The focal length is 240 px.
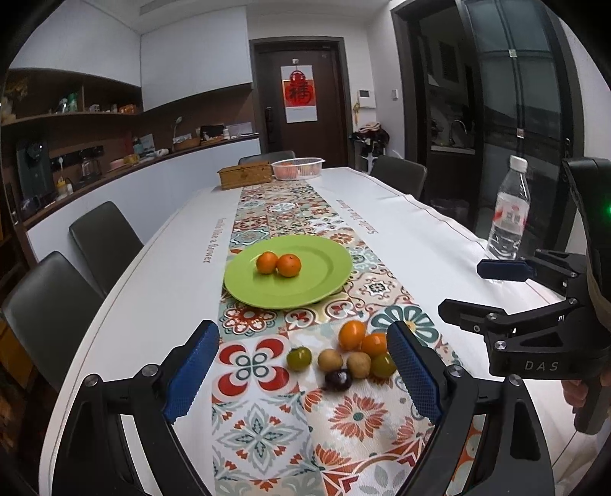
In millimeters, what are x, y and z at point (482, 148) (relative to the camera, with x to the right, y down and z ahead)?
(1128, -696, 1024)

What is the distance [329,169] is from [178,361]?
1293 millimetres

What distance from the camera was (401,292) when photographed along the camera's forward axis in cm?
33.6

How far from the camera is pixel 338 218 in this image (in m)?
0.608

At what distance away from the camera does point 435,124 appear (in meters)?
1.859

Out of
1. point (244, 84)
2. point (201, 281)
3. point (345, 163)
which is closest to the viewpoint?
point (201, 281)

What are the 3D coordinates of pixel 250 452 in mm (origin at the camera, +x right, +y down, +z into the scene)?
(-49, 181, 161)

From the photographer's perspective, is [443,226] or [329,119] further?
[329,119]

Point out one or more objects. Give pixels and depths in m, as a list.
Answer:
- patterned runner [263, 431]: 0.181 m

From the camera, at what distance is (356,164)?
231.5 centimetres

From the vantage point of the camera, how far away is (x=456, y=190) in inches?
80.60

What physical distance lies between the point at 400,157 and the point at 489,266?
2.087 metres

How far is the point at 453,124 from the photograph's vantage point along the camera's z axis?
2.127m

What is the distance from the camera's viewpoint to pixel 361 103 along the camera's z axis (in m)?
2.001

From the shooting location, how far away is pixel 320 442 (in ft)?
0.551

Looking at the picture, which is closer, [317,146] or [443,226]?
[443,226]

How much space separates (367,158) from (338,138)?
48.5 centimetres

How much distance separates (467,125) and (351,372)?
11.063ft
